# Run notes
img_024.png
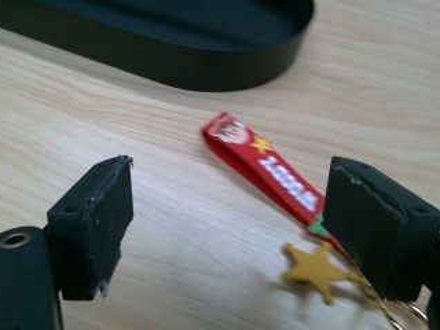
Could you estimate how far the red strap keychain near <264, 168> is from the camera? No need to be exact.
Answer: 6 inches
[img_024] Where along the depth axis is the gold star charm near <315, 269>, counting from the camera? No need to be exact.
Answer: 5 inches
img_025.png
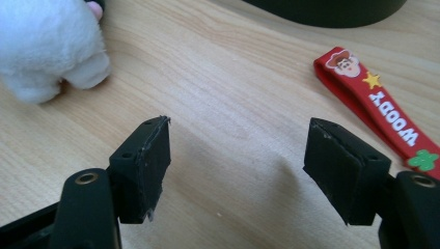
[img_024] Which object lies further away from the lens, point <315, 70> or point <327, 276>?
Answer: point <315, 70>
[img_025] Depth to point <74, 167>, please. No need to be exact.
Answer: 4 inches
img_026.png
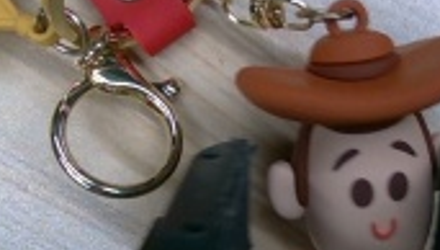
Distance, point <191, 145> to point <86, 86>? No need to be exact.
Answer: 1 inch
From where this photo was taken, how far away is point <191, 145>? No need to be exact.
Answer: 5 inches
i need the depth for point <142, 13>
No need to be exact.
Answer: 4 inches
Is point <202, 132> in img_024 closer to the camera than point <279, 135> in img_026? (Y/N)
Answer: N
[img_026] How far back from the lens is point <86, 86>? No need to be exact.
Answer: 4 inches
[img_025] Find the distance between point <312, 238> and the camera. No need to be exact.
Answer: 4 inches
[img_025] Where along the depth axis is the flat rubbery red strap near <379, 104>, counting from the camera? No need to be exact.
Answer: 5 inches
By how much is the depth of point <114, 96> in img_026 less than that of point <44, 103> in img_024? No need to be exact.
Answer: 2 inches
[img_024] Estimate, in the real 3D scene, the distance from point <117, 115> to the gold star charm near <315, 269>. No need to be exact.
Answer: 5 inches
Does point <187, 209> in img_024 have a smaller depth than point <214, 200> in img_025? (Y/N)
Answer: N
